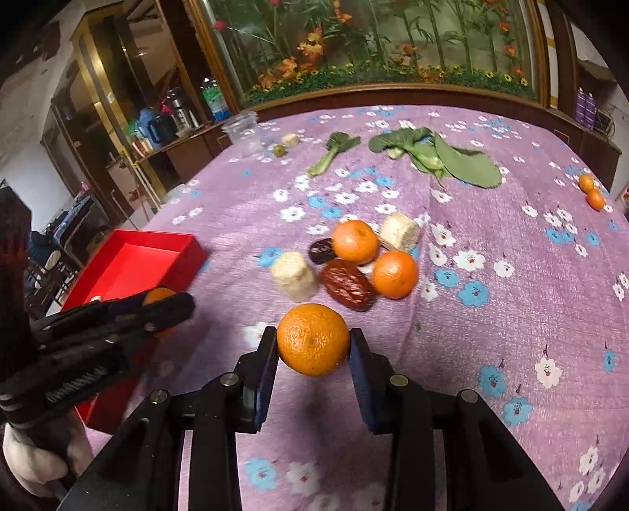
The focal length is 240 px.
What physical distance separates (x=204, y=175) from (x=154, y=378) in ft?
1.36

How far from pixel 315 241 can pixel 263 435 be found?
0.513 feet

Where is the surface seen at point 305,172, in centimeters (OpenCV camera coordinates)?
(-0.8, -14.1, 32.4)

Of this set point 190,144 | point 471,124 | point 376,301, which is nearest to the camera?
point 376,301

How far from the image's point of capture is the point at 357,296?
15.9cm

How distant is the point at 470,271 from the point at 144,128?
1.96 m

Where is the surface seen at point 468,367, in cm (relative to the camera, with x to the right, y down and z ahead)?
(10.0, 6.1, 12.0)

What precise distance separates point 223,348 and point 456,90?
4.345 feet

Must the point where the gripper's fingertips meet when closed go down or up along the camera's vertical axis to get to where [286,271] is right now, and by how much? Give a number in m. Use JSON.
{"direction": "up", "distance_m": 0.037}

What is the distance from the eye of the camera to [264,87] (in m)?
1.09

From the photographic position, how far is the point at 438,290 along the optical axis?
162 mm

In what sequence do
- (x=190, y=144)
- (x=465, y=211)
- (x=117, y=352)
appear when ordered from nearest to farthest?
(x=117, y=352) < (x=465, y=211) < (x=190, y=144)

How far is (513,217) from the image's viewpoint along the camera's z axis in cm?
18.3

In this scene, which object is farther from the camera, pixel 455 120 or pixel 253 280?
pixel 455 120

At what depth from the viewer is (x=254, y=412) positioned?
65 mm

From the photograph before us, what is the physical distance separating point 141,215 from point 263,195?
318.6 cm

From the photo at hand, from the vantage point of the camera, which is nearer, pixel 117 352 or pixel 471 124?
pixel 117 352

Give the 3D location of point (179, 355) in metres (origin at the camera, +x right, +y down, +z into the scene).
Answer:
(-0.116, 0.074, 0.180)

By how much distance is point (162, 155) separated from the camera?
5.478 ft

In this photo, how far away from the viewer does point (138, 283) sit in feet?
0.84

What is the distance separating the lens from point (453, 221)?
0.20 m

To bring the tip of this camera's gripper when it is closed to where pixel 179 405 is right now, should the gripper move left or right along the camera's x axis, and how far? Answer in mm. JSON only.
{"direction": "left", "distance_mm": 46}

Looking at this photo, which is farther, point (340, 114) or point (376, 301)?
point (340, 114)

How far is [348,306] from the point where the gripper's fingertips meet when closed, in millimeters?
45

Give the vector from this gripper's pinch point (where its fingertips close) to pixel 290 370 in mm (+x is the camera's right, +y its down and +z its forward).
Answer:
(-15, 30, 23)

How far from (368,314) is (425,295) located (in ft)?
0.15

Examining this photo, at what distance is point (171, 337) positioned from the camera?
19.6 cm
